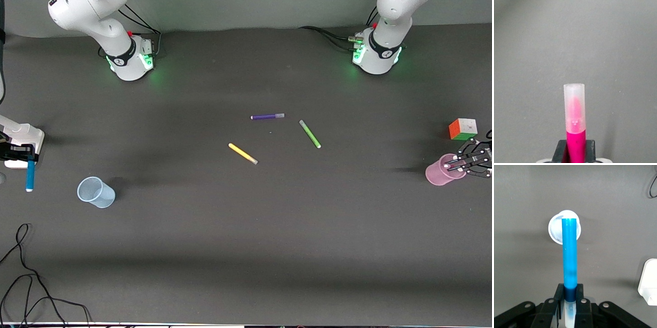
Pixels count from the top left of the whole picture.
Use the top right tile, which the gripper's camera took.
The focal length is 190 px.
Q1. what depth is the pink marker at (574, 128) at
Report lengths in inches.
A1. 5.6

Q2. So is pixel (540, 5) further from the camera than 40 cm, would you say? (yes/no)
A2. yes

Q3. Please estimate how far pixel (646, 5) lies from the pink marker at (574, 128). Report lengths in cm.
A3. 55.1

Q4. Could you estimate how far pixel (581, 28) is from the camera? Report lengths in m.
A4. 0.487

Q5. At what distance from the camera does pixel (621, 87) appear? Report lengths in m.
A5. 0.373

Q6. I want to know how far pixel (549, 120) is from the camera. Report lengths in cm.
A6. 32.3

